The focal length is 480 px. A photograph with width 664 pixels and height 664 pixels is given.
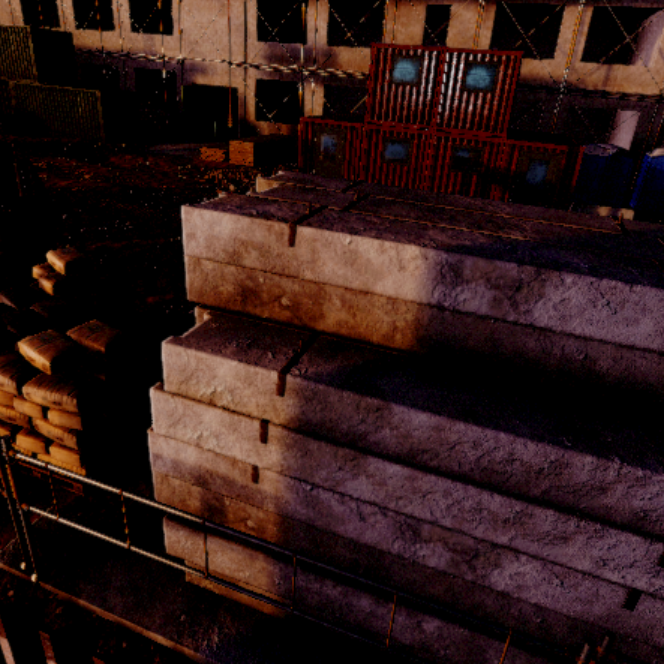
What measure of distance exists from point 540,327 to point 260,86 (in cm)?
2788

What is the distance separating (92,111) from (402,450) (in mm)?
26352

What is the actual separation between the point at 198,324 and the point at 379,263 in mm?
1374

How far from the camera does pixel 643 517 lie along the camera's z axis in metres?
2.54

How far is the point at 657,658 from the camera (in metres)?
2.90

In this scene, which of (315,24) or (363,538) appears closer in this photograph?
(363,538)

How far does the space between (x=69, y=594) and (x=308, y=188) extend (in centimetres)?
383

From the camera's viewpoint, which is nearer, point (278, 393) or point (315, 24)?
point (278, 393)

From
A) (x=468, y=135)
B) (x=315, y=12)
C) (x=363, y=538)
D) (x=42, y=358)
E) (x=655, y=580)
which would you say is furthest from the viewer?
(x=315, y=12)

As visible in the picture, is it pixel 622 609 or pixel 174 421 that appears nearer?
pixel 622 609

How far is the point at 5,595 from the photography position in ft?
13.5

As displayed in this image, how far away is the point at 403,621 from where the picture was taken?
3455 mm

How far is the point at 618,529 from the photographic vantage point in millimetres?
2591

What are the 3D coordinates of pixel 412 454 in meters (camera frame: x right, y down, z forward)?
(0.48, 0.70, 2.89)

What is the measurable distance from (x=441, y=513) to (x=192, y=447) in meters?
1.74

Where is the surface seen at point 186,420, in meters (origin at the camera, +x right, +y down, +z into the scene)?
(-0.99, 0.58, 3.40)

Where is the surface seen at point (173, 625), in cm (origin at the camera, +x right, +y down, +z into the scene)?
(-119, 219, 392)

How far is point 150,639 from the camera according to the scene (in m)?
3.91

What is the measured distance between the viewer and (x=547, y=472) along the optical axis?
2.62m

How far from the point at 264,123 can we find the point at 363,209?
2483 centimetres

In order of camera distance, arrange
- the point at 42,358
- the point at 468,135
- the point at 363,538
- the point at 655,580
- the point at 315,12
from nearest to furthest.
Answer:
the point at 655,580 → the point at 363,538 → the point at 42,358 → the point at 468,135 → the point at 315,12

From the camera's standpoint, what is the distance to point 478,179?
1602 centimetres

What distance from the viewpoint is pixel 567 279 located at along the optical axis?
2.71m
